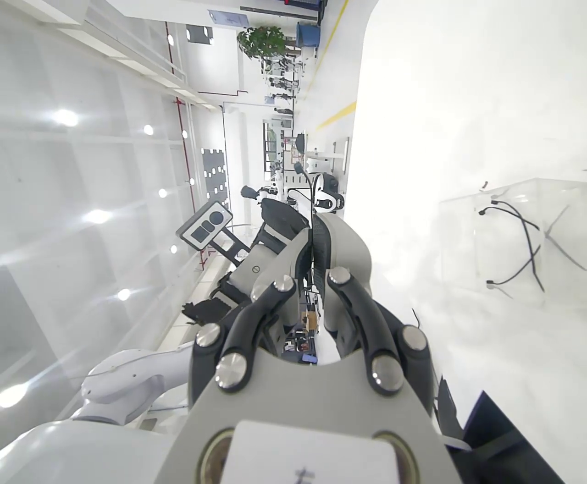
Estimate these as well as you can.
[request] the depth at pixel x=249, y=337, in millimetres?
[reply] 64 millimetres or so.
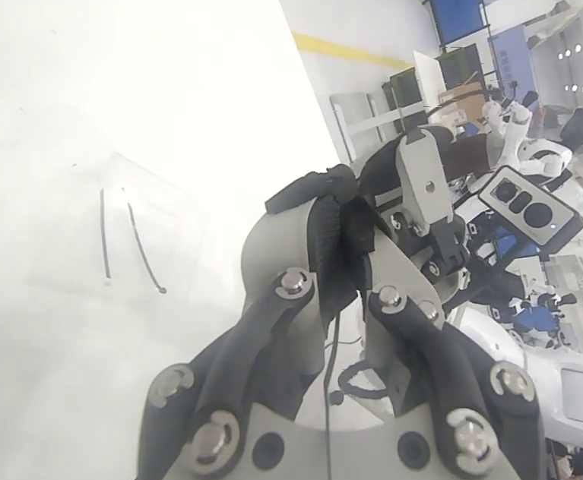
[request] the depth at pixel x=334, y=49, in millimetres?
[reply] 2317 millimetres or so.
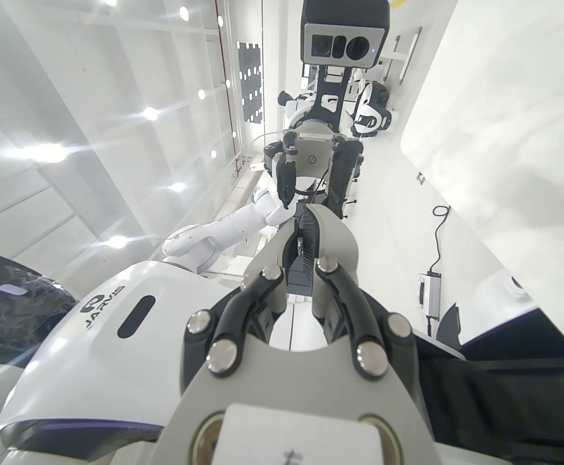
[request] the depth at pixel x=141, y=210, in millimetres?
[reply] 4474 millimetres or so.
